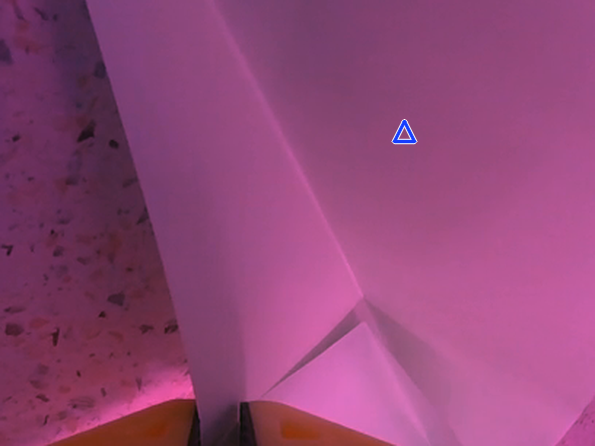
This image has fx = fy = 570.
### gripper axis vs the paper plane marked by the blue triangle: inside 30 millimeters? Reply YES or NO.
NO

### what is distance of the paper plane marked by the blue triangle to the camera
I'd say 110 millimeters.

